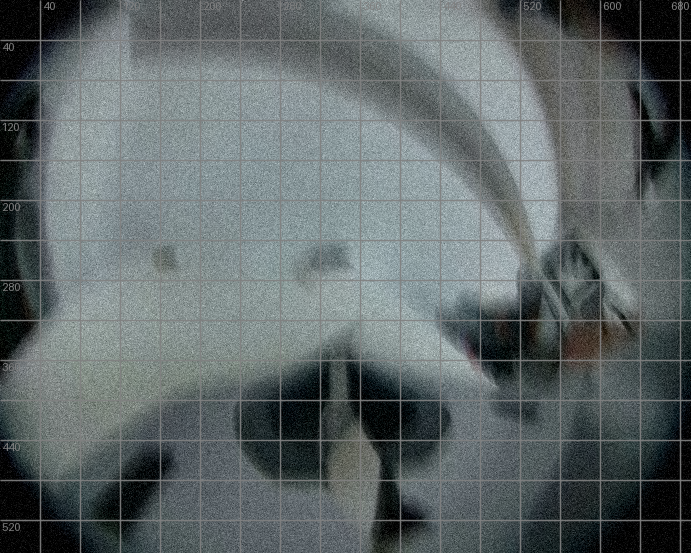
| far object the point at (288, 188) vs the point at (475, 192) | point at (475, 192) |
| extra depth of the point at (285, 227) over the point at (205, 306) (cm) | 22 |
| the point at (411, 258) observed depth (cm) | 67 |
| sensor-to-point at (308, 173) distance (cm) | 40 |
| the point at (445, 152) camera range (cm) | 49 |
